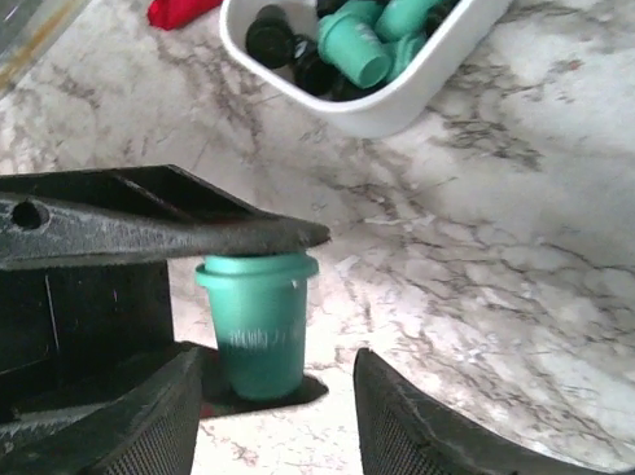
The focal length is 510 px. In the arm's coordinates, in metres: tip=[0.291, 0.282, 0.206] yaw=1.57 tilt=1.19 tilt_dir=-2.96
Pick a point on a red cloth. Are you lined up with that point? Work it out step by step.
Red cloth: pixel (174, 17)
Spot straight below the gripper: (266, 366)
Offset right in the image ~ -0.168 m
Offset up in the image ~ 0.334 m
Image right, in the arm's axes = (cos(yaw), sin(yaw)) = (cos(1.57), sin(1.57)) = (0.001, 1.000)
Image up, in the arm's axes = (-sin(yaw), cos(yaw)) = (-1.000, 0.001)
Move = offset right * image right + offset up * image up = -0.168 * (0.001, 1.000) + 0.334 * (-1.000, 0.001) = (-0.334, -0.168) m
New position = tip + move = (0.291, 0.282) + (-0.334, -0.168) = (-0.043, 0.114) m
Distance to move = sqrt((-0.334)**2 + (-0.168)**2) = 0.374 m
Lined up (within 0.02 m)? 0.374 >= 0.02, so no
